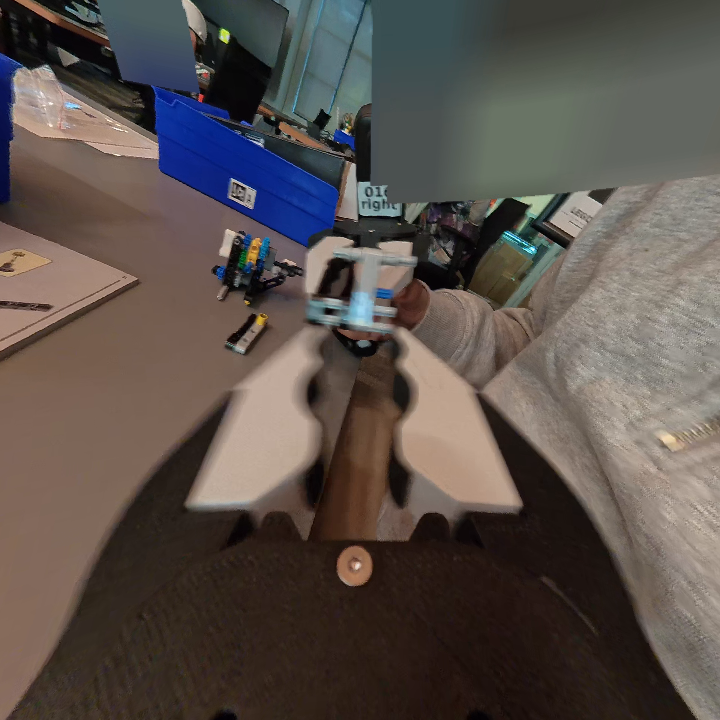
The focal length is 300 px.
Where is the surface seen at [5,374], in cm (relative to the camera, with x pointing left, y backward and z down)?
(18.1, -15.5, 0.7)

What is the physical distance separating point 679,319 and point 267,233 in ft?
1.594

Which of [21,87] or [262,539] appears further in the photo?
[21,87]

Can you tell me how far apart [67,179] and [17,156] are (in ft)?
0.159

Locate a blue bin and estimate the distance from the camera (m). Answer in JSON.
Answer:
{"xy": [241, 167], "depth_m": 0.448}

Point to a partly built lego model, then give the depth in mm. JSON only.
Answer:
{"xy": [253, 265], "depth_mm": 294}

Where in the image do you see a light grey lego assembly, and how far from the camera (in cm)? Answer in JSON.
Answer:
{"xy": [356, 303], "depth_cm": 14.1}

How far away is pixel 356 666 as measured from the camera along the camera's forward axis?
0.040 m

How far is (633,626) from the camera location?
0.155 feet

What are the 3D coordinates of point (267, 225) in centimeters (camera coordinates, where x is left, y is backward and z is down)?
(15.2, -49.6, -22.1)

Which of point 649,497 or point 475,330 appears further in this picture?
point 475,330

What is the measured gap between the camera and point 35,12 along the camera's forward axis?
1381mm

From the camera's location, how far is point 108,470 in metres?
0.143

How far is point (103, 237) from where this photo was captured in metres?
0.280

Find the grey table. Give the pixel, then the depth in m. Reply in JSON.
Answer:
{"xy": [117, 233], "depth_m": 0.294}

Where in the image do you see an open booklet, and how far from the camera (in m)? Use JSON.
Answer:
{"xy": [58, 288], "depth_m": 0.207}

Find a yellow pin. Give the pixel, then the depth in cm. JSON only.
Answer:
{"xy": [262, 320], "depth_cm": 26.9}

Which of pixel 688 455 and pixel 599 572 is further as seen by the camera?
pixel 688 455

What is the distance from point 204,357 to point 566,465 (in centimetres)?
24.6

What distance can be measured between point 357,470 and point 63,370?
0.186 m

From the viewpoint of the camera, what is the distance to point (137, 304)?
0.235 metres

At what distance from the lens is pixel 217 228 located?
1.333ft

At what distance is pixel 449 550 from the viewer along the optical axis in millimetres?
52
